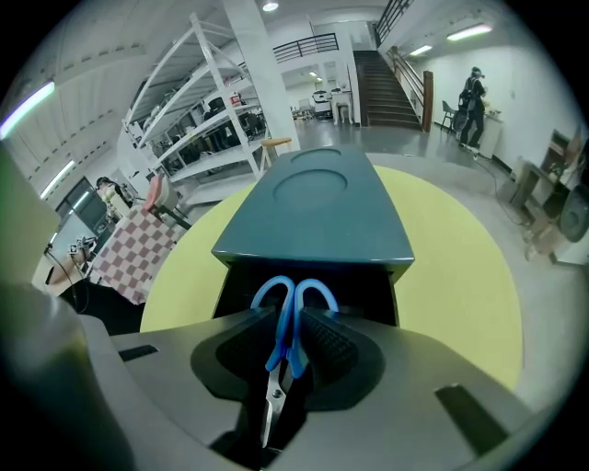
Prompt: Distance from camera: which is greater, pixel [315, 258] or pixel [375, 188]?
Response: Pixel [375, 188].

Prompt: How far away does pixel [273, 132] sit from the point where this was shot? A rough figure will do.
Response: 1.26 m.

Prompt: Could you check if pixel [347, 203] is closer to the camera than 0.2 m? Write 1 for yes and 0 for no.
Response: 1

